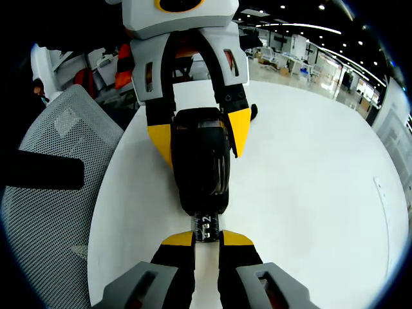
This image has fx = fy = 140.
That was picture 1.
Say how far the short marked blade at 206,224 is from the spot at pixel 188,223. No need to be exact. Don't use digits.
two centimetres

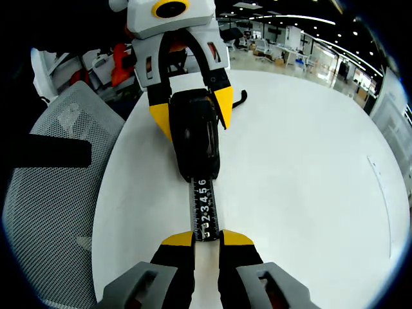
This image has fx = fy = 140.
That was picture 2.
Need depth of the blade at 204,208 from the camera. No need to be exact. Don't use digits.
twelve centimetres

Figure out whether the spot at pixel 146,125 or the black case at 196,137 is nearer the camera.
the black case at 196,137

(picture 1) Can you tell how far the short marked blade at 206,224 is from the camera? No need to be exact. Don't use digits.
twelve centimetres

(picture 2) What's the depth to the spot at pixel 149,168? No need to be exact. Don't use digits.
seventeen centimetres

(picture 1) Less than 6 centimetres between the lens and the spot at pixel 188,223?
no

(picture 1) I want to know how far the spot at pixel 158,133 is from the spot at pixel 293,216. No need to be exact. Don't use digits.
seventeen centimetres

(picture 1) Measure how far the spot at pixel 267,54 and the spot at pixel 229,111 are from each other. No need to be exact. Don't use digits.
four hundred sixty-one centimetres

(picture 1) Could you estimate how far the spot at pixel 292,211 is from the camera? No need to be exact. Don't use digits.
thirteen centimetres

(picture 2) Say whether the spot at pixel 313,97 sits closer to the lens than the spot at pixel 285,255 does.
no

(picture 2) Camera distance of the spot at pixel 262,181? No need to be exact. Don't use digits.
fifteen centimetres

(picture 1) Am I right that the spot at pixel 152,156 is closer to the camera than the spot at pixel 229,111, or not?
no

